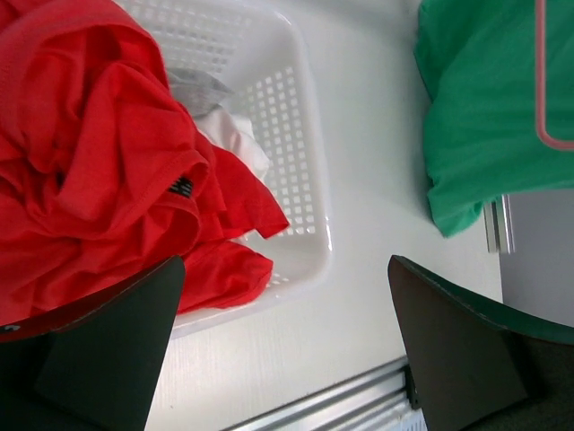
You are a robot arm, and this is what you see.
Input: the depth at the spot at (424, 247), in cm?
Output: About 60 cm.
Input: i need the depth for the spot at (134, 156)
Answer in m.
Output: Its depth is about 0.20 m.
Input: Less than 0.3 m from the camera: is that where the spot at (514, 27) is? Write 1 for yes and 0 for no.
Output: 0
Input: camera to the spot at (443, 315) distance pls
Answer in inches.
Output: About 4 in from the camera.
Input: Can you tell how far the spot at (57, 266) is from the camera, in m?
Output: It's about 0.20 m away.
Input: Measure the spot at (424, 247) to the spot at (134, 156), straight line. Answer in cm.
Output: 51 cm
